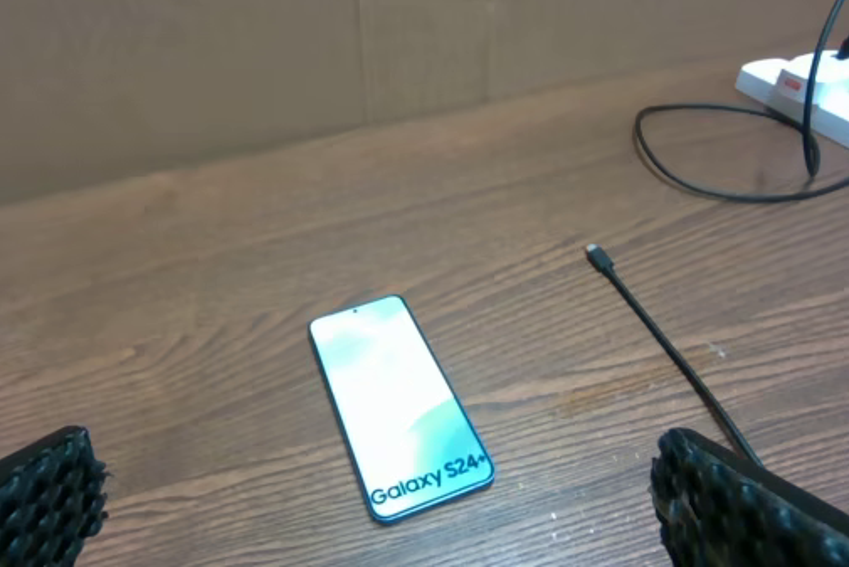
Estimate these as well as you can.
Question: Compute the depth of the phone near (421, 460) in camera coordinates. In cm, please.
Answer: 32.0 cm.

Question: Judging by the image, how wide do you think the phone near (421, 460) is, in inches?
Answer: 2.9 in.

